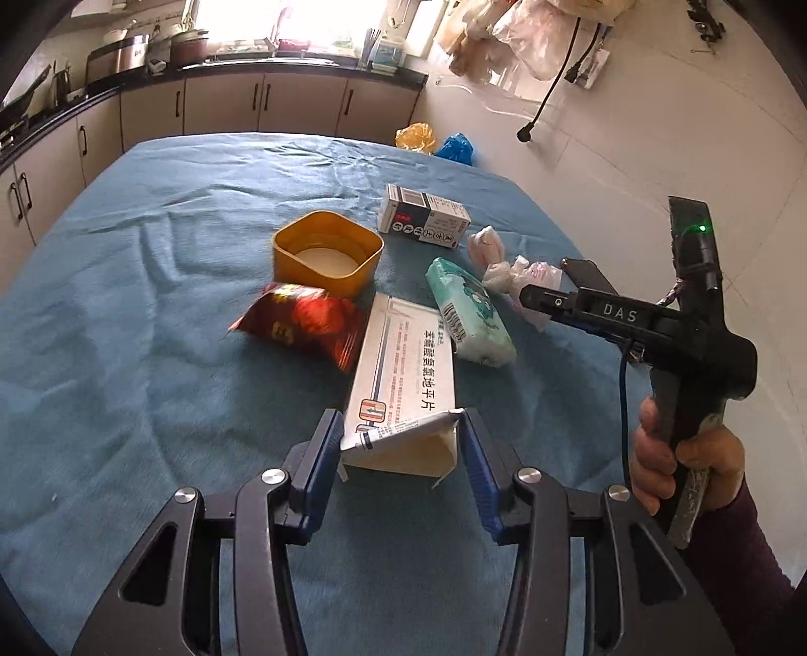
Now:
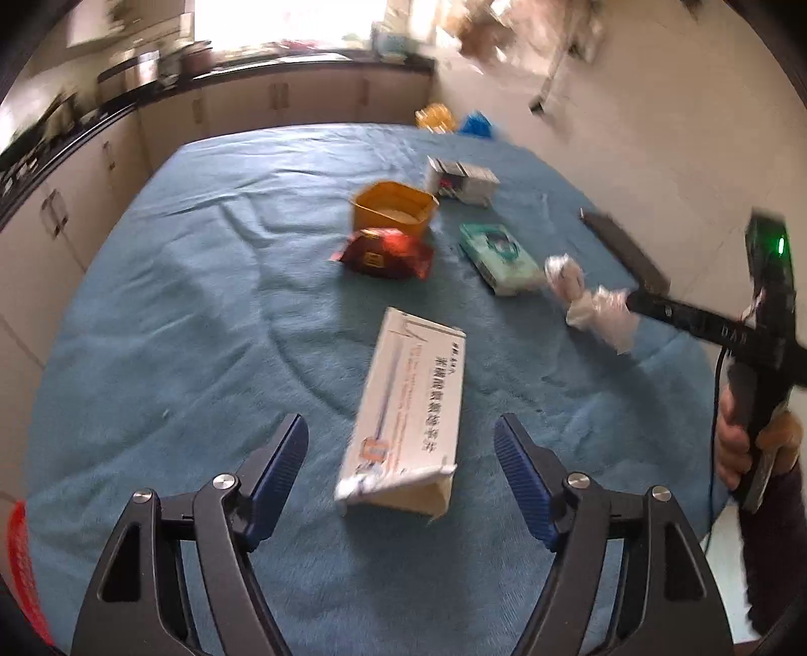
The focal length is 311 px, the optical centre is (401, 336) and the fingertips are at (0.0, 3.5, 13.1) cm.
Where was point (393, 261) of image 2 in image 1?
[305, 339]
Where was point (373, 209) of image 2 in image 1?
[295, 254]
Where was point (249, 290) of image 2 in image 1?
[139, 355]
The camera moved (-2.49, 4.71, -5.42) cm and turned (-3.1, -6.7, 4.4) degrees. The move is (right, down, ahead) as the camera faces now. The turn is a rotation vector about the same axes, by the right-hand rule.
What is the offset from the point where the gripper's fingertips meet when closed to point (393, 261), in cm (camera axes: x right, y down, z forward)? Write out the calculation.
Match in image 1: (305, 339)
Lens distortion: small
Without the rotation = (305, 339) rotated by (3.1, 6.7, -4.4) degrees = (343, 328)
Parallax in y = 328 - 261 = 67 px
Pixels from centre = 328 - 336 = -8 px
Depth = (focal length * move down - pixels from centre * move ahead) / parallax = (311 * 4.71 - (-8) * (-5.42)) / 67 = (1464.81 - 43.36) / 67 = 1421.45 / 67 = 21.2 cm
Right of the camera = (x - centre x) * depth / focal length = (393 - 401) * 21.2 / 311 = -0.5 cm
Down from the camera = (y - centre y) * depth / focal length = (261 - 336) * 21.2 / 311 = -5.1 cm
From the fingertips = (right, down, depth) - fingertips = (-0.5, -5.1, 21.2) - (0.0, 3.5, 13.1) = (-0.5, -8.6, 8.1) cm
Between the fingers? no
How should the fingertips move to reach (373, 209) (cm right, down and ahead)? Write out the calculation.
Match in image 1: (295, 254)
Lens distortion: too large to triangulate
Depth ~ 26.7 cm
Right of the camera ~ -2.6 cm
Down from the camera ~ -11.6 cm
From the fingertips = (right, down, depth) - fingertips = (-2.6, -11.6, 26.7) - (0.0, 3.5, 13.1) = (-2.6, -15.1, 13.6) cm
Between the fingers? no
